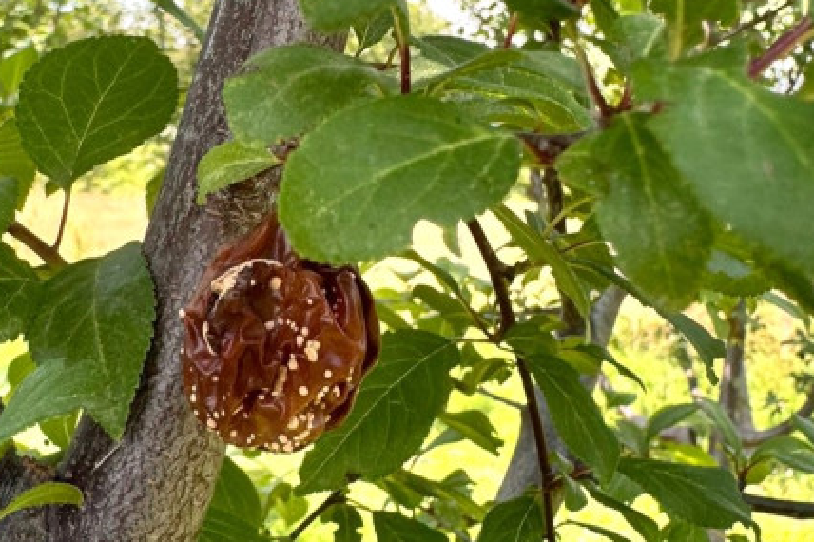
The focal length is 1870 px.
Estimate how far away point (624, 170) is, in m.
0.278
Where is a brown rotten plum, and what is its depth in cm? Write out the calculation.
Pixel: (276, 343)
Edges: (267, 449), (276, 217)
Apparent span = sqrt((276 - 267)^2 + (449 - 217)^2) = 232 px
Actual span: about 4.6 cm
Depth = focal length * actual span / apparent span = 1870 * 4.6 / 232 = 37.1 cm
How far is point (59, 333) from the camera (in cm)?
39.4
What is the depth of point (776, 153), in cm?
25.5
